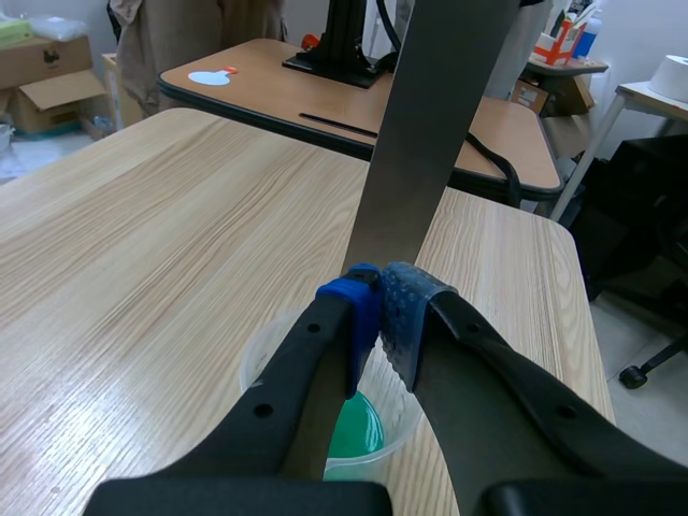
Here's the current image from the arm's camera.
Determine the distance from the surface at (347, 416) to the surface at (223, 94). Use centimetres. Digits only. 62.1
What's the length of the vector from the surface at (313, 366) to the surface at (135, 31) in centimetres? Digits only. 111.8
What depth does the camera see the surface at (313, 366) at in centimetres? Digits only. 7.9
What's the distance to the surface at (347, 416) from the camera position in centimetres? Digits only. 27.4
